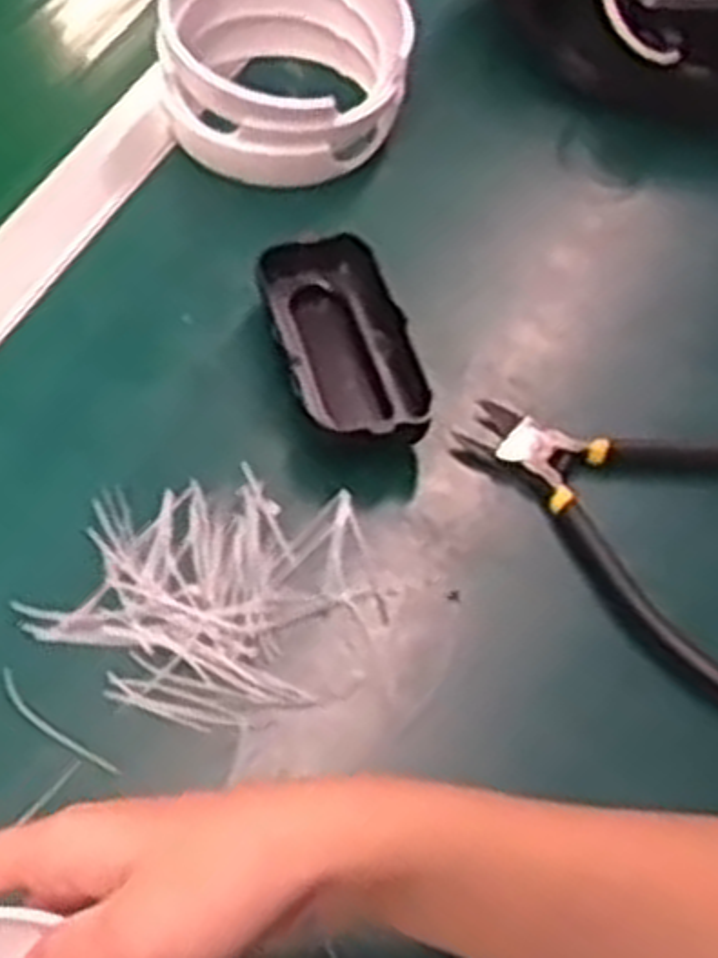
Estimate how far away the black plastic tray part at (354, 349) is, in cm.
60.3
